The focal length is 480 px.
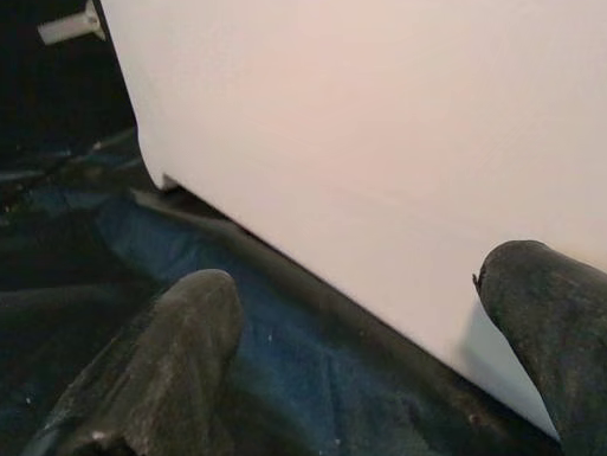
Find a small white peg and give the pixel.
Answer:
(72, 27)

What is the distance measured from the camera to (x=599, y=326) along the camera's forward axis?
0.215 feet

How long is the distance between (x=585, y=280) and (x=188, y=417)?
2.53 inches

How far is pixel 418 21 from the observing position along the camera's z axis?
0.118 m

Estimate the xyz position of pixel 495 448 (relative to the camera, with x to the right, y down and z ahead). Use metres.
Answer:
(0.073, 0.084, 0.179)

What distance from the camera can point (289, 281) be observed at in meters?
0.266

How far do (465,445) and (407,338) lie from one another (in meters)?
0.047

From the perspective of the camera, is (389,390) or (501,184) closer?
(501,184)

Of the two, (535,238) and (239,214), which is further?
(239,214)

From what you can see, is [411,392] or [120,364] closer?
[120,364]

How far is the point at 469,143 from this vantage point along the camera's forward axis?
0.122m

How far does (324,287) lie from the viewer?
26.4 cm

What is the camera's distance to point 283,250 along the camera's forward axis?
0.263 meters

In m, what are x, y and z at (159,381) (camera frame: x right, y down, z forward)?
(-0.019, 0.020, 0.064)

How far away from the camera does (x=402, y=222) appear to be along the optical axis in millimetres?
165

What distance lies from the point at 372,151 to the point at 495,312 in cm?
7.8

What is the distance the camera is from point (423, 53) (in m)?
0.121

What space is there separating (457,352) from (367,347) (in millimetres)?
57
